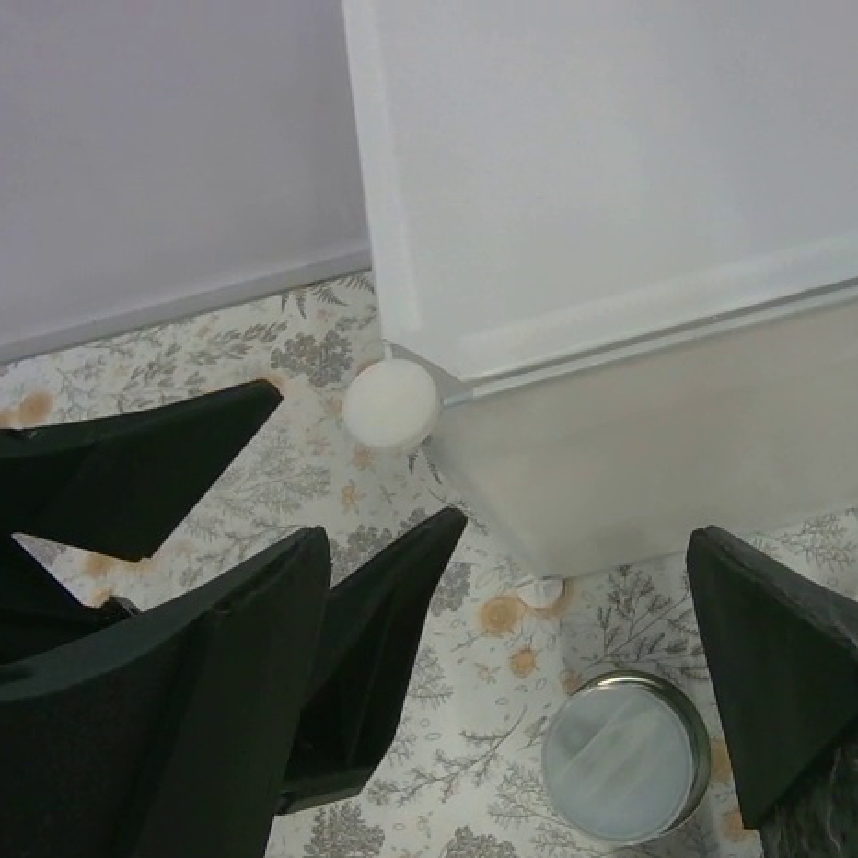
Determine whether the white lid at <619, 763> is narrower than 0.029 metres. No
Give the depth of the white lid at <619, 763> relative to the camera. Roughly 32.5 centimetres
